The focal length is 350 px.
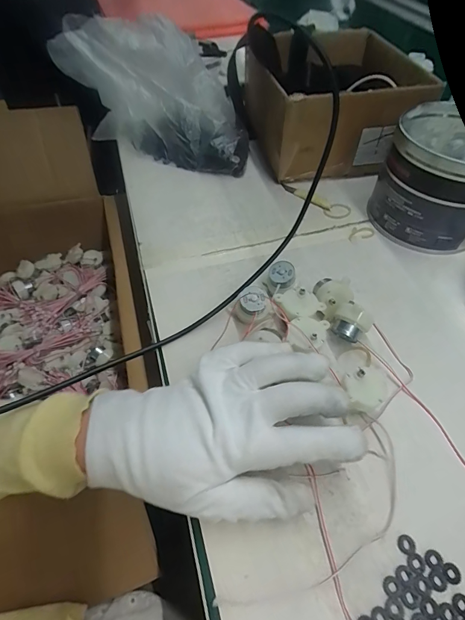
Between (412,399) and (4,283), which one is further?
(4,283)

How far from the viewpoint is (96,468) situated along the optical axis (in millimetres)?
216

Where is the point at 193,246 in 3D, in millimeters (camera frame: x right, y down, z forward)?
(-43, -70, 385)

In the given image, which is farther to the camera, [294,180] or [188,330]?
[294,180]

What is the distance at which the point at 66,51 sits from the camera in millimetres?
504

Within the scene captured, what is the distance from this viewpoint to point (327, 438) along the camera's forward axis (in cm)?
21.9

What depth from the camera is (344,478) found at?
0.806ft

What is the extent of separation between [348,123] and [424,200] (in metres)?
0.134

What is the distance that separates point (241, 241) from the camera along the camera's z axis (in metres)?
0.393

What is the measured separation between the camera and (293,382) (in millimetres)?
236

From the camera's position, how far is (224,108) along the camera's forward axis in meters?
0.488

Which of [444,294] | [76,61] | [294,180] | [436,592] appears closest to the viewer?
[436,592]

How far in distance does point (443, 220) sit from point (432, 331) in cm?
11.7

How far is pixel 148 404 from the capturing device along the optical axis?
228 millimetres

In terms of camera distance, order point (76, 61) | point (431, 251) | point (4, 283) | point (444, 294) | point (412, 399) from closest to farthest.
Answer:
point (412, 399) < point (444, 294) < point (431, 251) < point (76, 61) < point (4, 283)

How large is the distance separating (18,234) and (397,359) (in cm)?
64.4

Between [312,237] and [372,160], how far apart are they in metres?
0.149

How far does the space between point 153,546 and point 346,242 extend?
0.370 meters

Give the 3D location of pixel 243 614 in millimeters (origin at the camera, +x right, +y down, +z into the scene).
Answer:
(6, 175, 201)

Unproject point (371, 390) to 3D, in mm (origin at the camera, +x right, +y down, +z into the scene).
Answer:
(101, 58, 254)

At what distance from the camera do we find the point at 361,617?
199 millimetres

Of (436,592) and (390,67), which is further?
(390,67)

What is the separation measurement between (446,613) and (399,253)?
0.999ft
